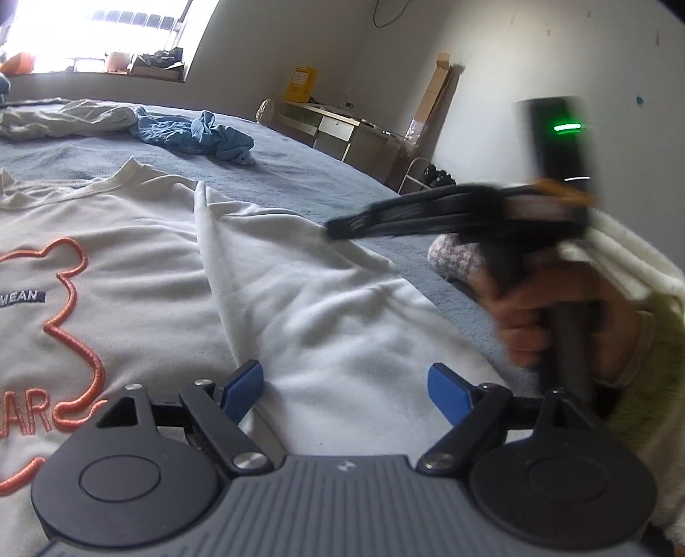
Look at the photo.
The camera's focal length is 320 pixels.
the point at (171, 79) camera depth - 1465 millimeters.
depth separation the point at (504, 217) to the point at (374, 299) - 75 millimeters.
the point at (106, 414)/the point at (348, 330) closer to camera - The point at (106, 414).
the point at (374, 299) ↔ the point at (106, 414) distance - 175 millimeters.
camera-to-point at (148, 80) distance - 1325 millimeters.
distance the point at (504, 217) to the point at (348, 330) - 109 millimeters.
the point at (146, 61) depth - 1321 millimeters.
